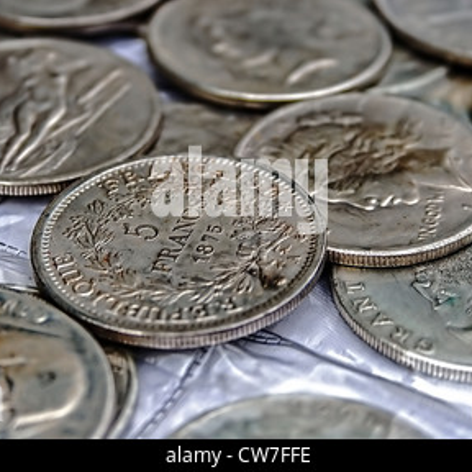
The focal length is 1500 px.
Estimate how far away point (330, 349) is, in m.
0.190
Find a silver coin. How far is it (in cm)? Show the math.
Pixel: (179, 251)
Endpoints: (35, 258), (323, 245)
Size in the image = √((323 - 35)² + (258 - 245)²) = 288 px
True size ≈ 3.7 cm
Distance from the camera = focal length · true size / size in the image = 1500 · 3.7 / 288 = 19.3 cm
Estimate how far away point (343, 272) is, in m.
0.195
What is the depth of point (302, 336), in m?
0.192
